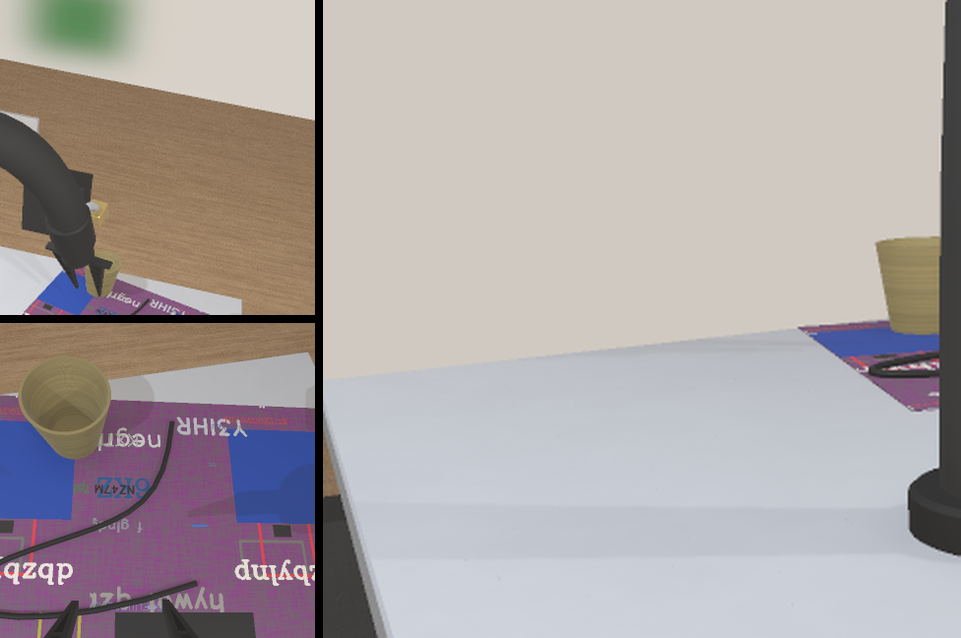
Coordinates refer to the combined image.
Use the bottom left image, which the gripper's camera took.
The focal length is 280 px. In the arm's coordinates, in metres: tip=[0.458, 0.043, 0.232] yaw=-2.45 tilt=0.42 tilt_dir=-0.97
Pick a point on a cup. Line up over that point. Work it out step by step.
Cup: pixel (66, 404)
Where the gripper would land: (114, 592)
Offset right in the image ≈ -0.056 m
Offset up in the image ≈ 0.206 m
Image right, in the arm's axes = (cos(yaw), sin(yaw)) = (cos(-2.45), sin(-2.45)) = (-0.770, -0.638)
Image up, in the arm's axes = (-sin(yaw), cos(yaw)) = (0.638, -0.770)
Move = offset right * image right + offset up * image up = -0.056 * (-0.770, -0.638) + 0.206 * (0.638, -0.770) = (0.175, -0.123) m
Goal = tip + move = (0.458, 0.043) + (0.175, -0.123) = (0.633, -0.080) m
Distance to move = sqrt(0.175^2 + (-0.123)^2) = 0.214 m
Lined up to begin with (within 0.02 m)? 0.214 >= 0.02, so no
